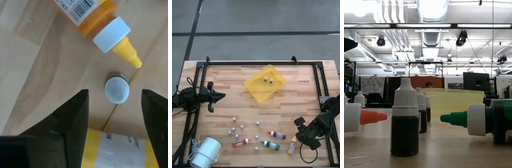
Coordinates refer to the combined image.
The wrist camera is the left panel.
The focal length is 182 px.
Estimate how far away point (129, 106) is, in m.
0.162
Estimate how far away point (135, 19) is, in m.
0.154
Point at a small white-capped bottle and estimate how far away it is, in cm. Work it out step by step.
Location: (117, 88)
Edges: (104, 87), (128, 87)
Size in the image = 128 − 104 = 24 px
Real size ≈ 1.7 cm
Distance from the camera = focal length × real size ÷ size in the image = 182 × 1.7 ÷ 24 = 12.9 cm
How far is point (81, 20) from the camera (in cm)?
12.4
